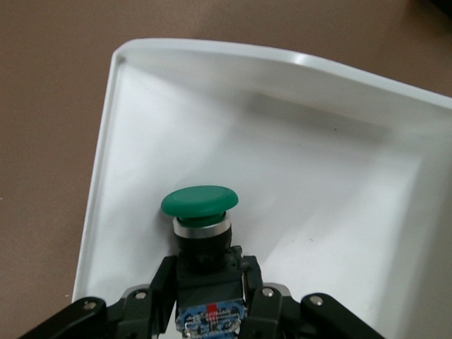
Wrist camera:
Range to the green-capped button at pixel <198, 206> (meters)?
around 0.14 m
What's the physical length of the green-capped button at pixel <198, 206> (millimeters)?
around 39 mm
